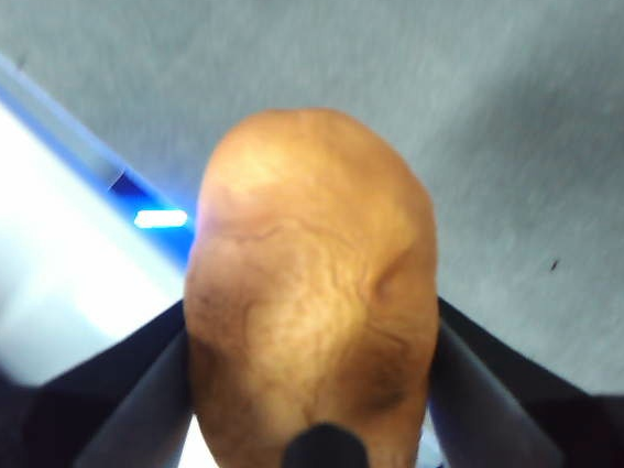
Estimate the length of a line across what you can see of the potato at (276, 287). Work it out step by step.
Physical size ≈ 5.0 cm
Endpoints: (185, 287), (436, 287)
Size in pixels = 436 − 185 = 251 px
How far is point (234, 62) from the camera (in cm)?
30.5
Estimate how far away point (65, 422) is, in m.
0.06
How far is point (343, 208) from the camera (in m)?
0.09
